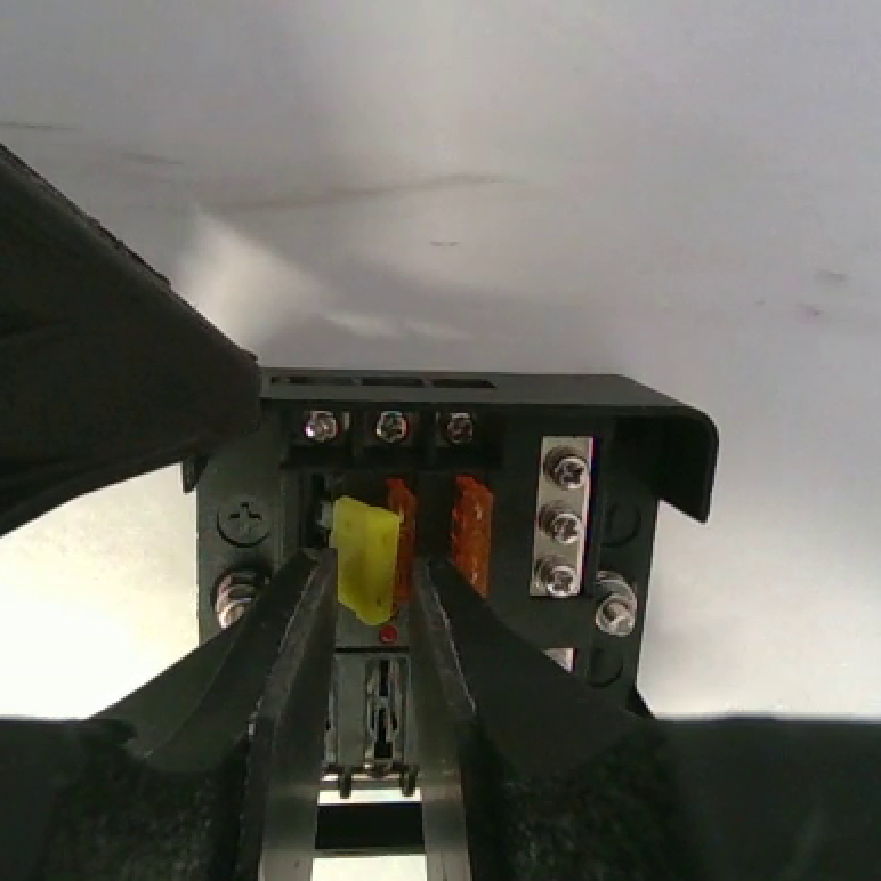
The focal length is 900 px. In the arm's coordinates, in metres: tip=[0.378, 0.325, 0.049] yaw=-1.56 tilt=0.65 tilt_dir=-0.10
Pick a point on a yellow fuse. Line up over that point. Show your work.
Yellow fuse: pixel (364, 530)
Going straight down, the gripper lands at: (353, 566)
Error right in the image ≈ 0.002 m
Error up in the image ≈ 0.006 m
Image right, in the arm's axes = (cos(yaw), sin(yaw)) = (cos(-1.56), sin(-1.56)) = (0.011, -1.000)
Image up, in the arm's axes = (-sin(yaw), cos(yaw)) = (1.000, 0.011)
Move = error right * image right + error up * image up = 0.002 * (0.011, -1.000) + 0.006 * (1.000, 0.011) = (0.006, -0.002) m
Goal = tip + move = (0.378, 0.325) + (0.006, -0.002) = (0.384, 0.323) m
Length of the move = sqrt(0.006^2 + (-0.002)^2) = 0.006 m
Lined up before moving (within 0.02 m)? 0.006 < 0.02, so yes
